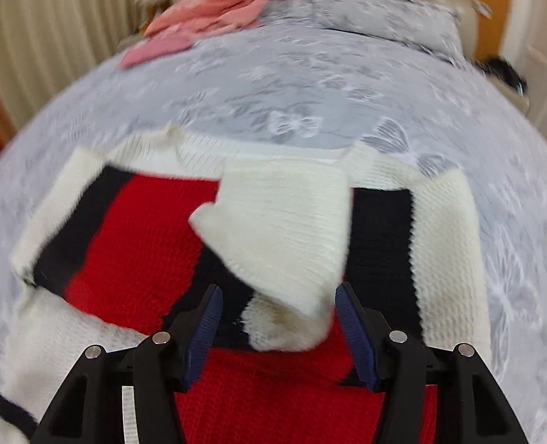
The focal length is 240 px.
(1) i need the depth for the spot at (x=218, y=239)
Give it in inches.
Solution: The depth is 5.9 inches.
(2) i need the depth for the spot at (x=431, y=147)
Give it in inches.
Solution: The depth is 11.2 inches.
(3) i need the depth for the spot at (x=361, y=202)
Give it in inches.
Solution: The depth is 7.5 inches.
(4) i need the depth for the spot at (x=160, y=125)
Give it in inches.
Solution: The depth is 12.5 inches.
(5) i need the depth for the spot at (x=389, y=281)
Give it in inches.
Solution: The depth is 5.9 inches.
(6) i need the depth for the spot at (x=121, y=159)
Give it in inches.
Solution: The depth is 10.2 inches.
